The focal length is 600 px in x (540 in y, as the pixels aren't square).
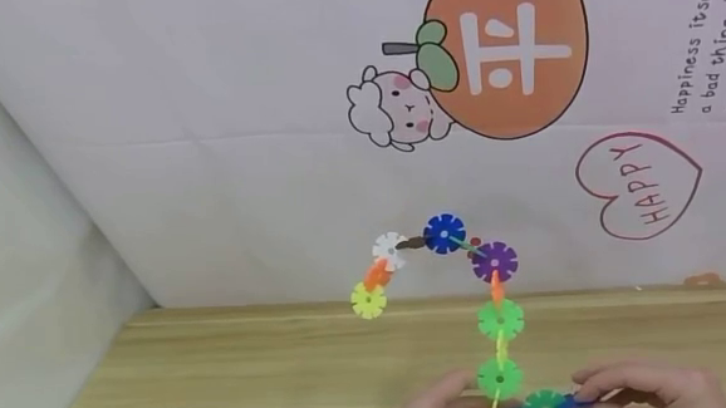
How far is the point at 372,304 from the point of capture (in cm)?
45.8

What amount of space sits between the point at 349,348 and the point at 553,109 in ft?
1.071

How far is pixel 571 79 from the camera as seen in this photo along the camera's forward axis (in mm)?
464

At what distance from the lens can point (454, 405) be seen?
1.314 ft

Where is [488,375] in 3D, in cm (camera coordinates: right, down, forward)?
(8.3, 12.9, 38.7)

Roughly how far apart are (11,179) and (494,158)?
1.364 feet

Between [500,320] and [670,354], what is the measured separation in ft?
0.803

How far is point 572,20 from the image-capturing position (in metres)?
0.435

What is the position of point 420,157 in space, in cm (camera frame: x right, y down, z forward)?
(5.1, -4.5, 54.0)

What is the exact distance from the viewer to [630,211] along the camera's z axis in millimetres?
538

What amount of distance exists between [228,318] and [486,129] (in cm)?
37.5

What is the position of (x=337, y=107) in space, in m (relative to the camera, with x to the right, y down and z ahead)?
(-0.019, -0.087, 0.519)

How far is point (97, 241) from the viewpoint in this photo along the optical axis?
2.239ft

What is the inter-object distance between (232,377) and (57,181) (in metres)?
0.262

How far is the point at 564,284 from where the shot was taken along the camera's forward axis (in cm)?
61.7

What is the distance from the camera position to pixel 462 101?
493 millimetres

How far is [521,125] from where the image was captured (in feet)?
1.635
